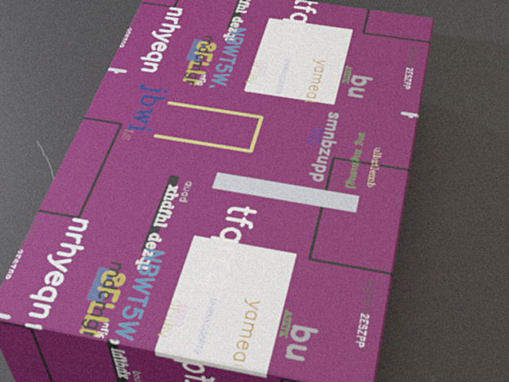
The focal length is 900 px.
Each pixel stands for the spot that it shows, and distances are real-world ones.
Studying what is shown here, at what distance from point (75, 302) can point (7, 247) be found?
108mm

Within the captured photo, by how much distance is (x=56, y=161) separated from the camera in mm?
497

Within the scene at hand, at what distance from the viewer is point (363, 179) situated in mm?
408

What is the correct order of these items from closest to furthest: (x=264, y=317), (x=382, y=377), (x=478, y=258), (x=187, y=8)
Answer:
(x=264, y=317), (x=382, y=377), (x=478, y=258), (x=187, y=8)

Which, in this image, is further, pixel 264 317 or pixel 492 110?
pixel 492 110

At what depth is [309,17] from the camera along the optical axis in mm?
481

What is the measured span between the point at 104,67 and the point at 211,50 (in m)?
0.10

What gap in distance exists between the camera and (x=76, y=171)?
1.357ft

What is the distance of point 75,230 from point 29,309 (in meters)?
0.04

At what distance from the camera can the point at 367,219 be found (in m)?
0.39

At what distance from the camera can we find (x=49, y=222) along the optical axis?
39.5 cm

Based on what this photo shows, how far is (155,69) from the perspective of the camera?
457mm

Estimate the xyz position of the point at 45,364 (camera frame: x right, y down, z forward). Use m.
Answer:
(-0.089, 0.074, 0.385)

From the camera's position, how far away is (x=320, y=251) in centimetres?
38.2

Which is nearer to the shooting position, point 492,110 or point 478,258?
point 478,258

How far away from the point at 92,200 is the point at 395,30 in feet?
0.60

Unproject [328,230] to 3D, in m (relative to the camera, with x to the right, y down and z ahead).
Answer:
(0.032, 0.017, 0.389)

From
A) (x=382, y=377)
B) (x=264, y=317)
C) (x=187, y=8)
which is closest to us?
(x=264, y=317)

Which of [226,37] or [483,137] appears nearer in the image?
[226,37]

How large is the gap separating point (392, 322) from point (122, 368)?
0.13m

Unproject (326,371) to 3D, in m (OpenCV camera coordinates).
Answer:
(0.028, 0.069, 0.346)

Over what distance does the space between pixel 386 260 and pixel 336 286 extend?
0.082 ft

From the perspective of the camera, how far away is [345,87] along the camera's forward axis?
0.45m
